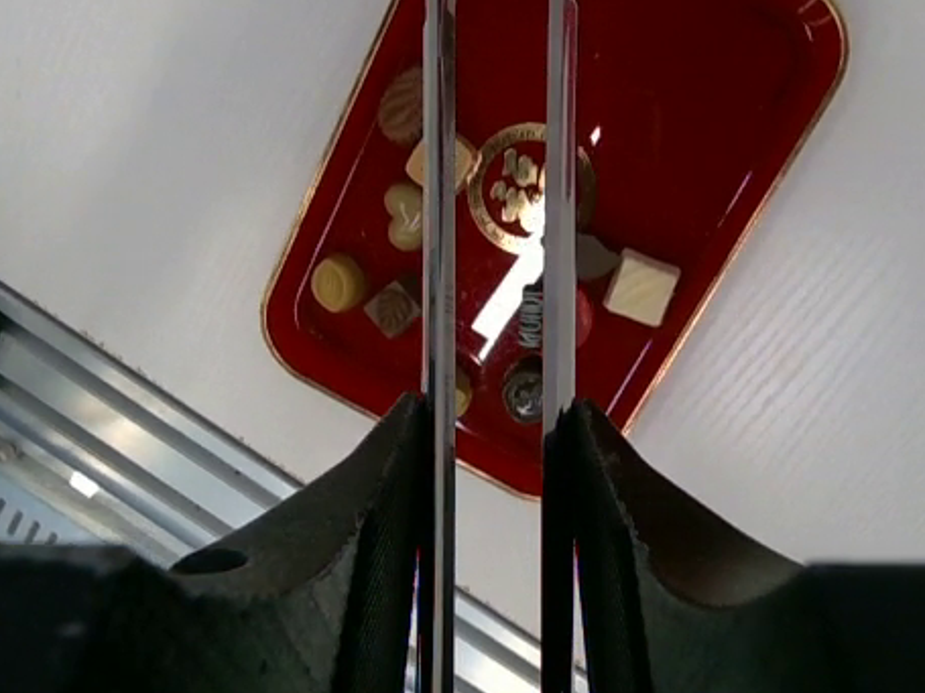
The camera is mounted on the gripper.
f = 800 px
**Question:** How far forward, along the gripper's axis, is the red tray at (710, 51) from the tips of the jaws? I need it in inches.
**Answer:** 8.0

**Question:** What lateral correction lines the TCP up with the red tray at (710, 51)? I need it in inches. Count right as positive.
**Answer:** 3.2

